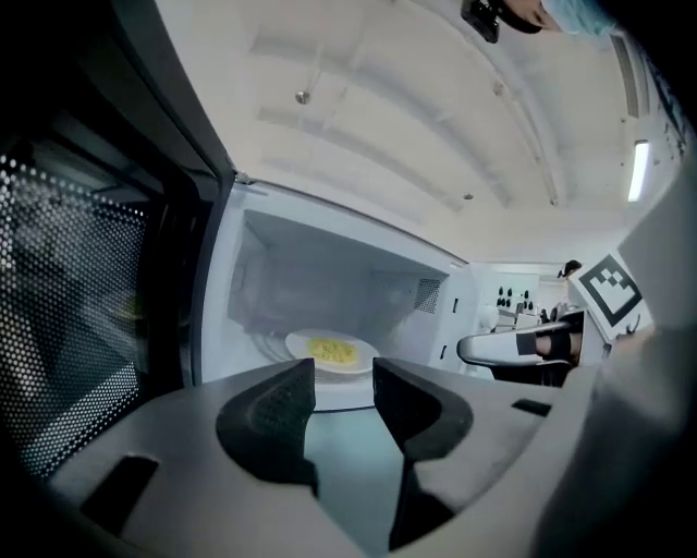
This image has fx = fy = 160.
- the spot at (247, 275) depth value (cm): 32.5
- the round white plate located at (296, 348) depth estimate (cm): 23.4
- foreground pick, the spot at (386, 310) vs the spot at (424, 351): spot at (424, 351)
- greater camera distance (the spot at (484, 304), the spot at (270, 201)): spot at (484, 304)
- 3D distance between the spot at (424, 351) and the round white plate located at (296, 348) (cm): 20.7
